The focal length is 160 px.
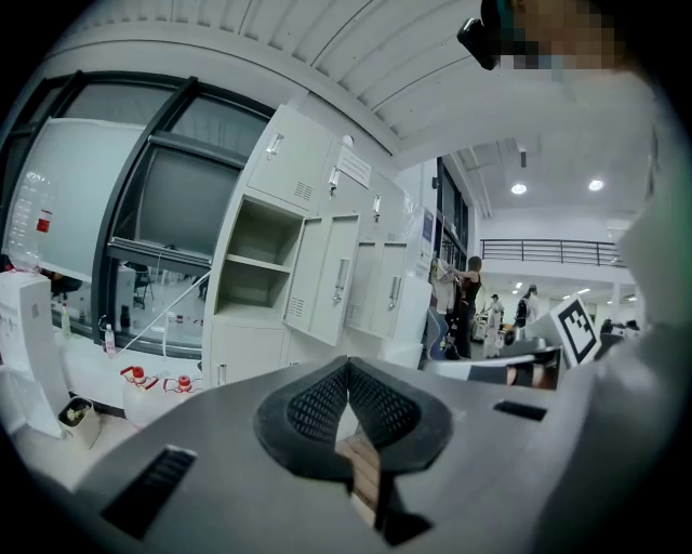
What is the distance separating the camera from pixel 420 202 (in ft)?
6.854

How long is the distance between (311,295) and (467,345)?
3.011 metres

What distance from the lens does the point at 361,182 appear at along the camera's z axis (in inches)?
31.04

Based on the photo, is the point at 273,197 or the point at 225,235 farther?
the point at 273,197

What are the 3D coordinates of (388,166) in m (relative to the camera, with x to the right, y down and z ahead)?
(0.485, -1.283, 1.647)

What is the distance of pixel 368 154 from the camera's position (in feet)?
4.745

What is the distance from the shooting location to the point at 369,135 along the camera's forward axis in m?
1.438

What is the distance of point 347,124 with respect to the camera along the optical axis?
1264 mm

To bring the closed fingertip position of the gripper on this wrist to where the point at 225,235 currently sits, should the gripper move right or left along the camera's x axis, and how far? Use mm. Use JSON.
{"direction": "left", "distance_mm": 401}

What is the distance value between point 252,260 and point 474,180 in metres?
6.425

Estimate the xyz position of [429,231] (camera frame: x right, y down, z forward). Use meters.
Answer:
(1.256, -0.692, 2.265)

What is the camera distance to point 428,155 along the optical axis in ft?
4.663

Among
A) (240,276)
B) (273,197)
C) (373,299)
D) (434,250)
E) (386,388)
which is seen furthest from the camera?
(434,250)

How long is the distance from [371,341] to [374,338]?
0.093 ft

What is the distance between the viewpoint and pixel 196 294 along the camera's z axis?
96.7 centimetres

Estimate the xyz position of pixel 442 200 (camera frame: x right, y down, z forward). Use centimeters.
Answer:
(225.9, -179.2, 331.4)

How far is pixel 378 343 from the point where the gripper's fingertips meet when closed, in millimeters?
933

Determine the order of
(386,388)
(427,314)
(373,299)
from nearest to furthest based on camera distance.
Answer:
(386,388) < (373,299) < (427,314)

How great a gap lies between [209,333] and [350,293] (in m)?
0.604

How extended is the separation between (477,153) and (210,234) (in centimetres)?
610.3

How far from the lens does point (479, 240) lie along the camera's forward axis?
5.134m

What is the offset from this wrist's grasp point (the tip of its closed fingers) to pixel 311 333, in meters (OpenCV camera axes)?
(-0.124, 0.137, 0.408)

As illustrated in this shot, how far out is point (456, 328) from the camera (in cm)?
247.2

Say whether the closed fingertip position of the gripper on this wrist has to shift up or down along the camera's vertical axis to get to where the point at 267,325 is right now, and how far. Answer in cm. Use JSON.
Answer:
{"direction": "down", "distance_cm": 12.7}

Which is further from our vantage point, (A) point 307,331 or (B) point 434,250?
(B) point 434,250

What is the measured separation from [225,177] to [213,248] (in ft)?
1.808

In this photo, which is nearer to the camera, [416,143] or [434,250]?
[416,143]
